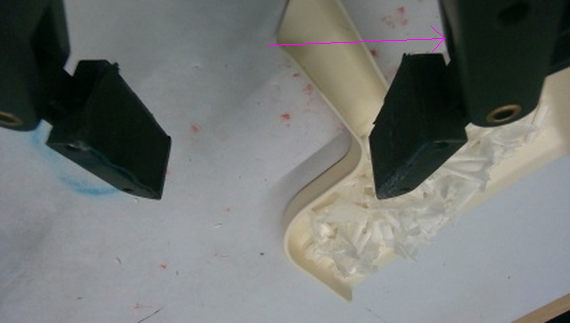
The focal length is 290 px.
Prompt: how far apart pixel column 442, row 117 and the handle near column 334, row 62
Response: 7.8 centimeters

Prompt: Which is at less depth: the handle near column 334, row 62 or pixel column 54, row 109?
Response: pixel column 54, row 109

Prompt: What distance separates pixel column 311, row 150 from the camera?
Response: 16.1 centimeters

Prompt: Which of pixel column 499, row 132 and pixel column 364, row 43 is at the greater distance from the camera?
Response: pixel column 499, row 132

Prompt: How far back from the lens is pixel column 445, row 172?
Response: 14.9 centimeters

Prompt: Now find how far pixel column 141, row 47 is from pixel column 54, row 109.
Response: 6.3 centimeters

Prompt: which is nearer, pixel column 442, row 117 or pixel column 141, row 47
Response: pixel column 442, row 117

